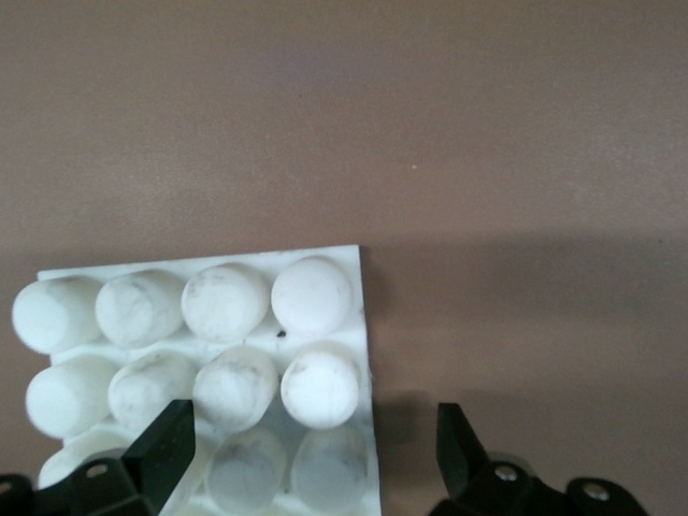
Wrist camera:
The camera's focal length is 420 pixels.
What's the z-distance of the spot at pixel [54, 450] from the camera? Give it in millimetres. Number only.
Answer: 177
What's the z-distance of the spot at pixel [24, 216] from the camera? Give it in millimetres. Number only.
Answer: 166
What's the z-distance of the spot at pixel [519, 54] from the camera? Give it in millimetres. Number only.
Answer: 145
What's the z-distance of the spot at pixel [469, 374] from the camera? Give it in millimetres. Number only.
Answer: 157
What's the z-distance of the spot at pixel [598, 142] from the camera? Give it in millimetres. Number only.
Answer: 146
